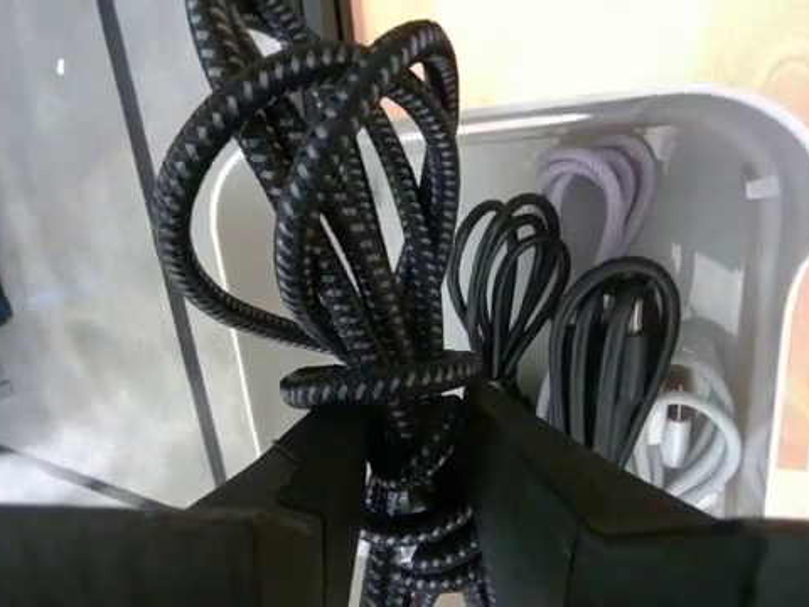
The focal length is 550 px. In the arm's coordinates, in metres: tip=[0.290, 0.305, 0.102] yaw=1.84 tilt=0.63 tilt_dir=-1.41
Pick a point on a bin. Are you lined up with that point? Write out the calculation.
Bin: pixel (789, 201)
Going straight down, the gripper lands at: (522, 328)
Offset right in the picture: about 0.056 m
Offset up in the picture: about 0.036 m
Picture right, in the arm's axes = (cos(yaw), sin(yaw)) = (cos(1.84), sin(1.84)) = (-0.266, 0.964)
Picture up, in the arm's axes = (-sin(yaw), cos(yaw)) = (-0.964, -0.266)
Move = offset right * picture right + offset up * picture up = 0.056 * (-0.266, 0.964) + 0.036 * (-0.964, -0.266) = (-0.050, 0.044) m
Target = tip + move = (0.290, 0.305) + (-0.050, 0.044) = (0.240, 0.349) m
Distance to move = sqrt((-0.050)^2 + 0.044^2) = 0.067 m
Lined up (within 0.02 m)? 0.067 >= 0.02, so no
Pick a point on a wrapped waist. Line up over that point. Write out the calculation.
Wrapped waist: pixel (386, 392)
Going straight down, the gripper lands at: (522, 328)
Offset right in the picture: about 0.006 m, after correcting for the viewing angle (in raw pixels, the point is left of the landing spot)
Offset up in the picture: about 0.012 m, after correcting for the viewing angle (in raw pixels, the point is below the landing spot)
Picture right, in the arm's axes = (cos(yaw), sin(yaw)) = (cos(1.84), sin(1.84)) = (-0.266, 0.964)
Picture up, in the arm's axes = (-sin(yaw), cos(yaw)) = (-0.964, -0.266)
Move = offset right * picture right + offset up * picture up = 0.006 * (-0.266, 0.964) + 0.012 * (-0.964, -0.266) = (-0.013, 0.003) m
Target = tip + move = (0.290, 0.305) + (-0.013, 0.003) = (0.277, 0.308) m
Distance to move = sqrt((-0.013)^2 + 0.003^2) = 0.013 m
Lined up before the move (within 0.02 m)? 0.013 < 0.02, so yes
